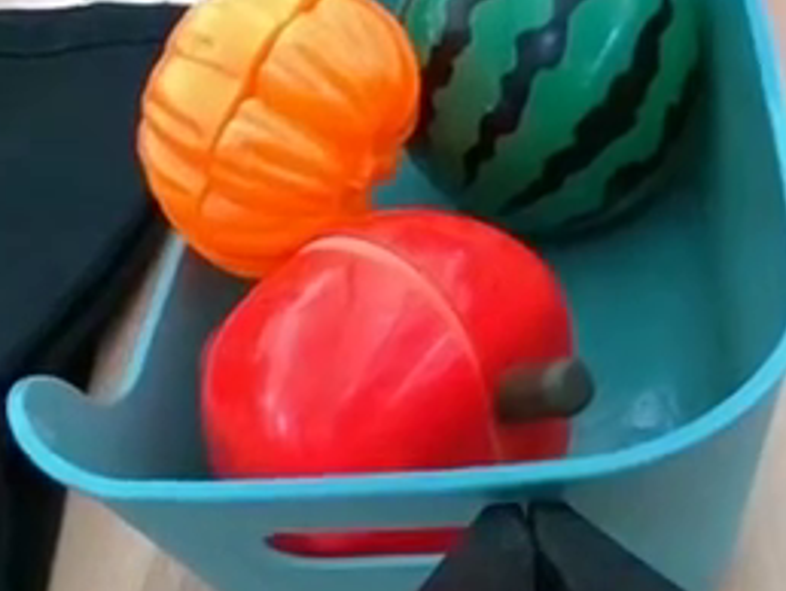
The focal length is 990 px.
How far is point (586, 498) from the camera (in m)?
0.112
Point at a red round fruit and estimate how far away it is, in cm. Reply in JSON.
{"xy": [382, 367], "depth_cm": 13.4}
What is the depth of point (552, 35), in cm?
17.6
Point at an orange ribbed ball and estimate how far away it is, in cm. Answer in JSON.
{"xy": [281, 117], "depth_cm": 15.7}
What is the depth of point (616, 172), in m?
0.188
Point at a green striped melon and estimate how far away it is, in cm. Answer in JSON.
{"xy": [555, 22], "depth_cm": 17.6}
